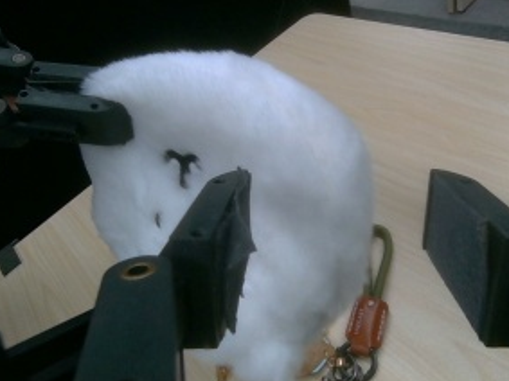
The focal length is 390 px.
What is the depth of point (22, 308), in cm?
37.9
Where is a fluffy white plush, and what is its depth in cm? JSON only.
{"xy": [218, 108], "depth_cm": 14.4}
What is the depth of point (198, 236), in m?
0.071
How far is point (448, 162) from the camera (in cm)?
35.6
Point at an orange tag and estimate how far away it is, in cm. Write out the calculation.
Pixel: (366, 326)
Endpoints: (359, 354), (374, 296)
Size in the image = sqrt((374 - 359)^2 + (354 - 296)^2) = 60 px
Real size: about 3.9 cm
Distance = focal length * real size / size in the image = 390 * 3.9 / 60 = 25.4 cm
